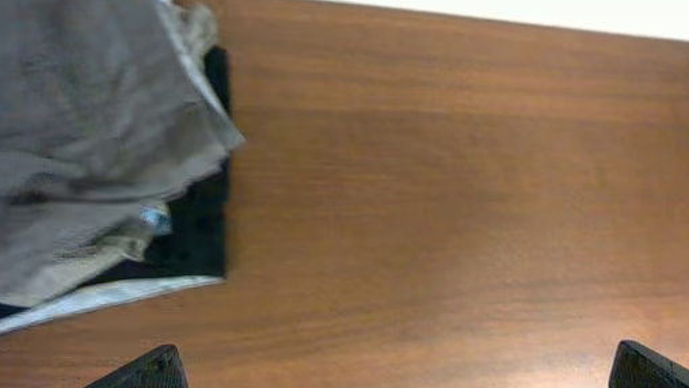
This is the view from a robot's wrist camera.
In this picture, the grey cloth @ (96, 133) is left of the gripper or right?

My answer: left.

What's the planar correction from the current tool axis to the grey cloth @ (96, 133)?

Move 26.4 centimetres to the left and 3.4 centimetres down.

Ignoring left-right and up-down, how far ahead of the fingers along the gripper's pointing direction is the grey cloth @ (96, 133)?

29.7 centimetres more.

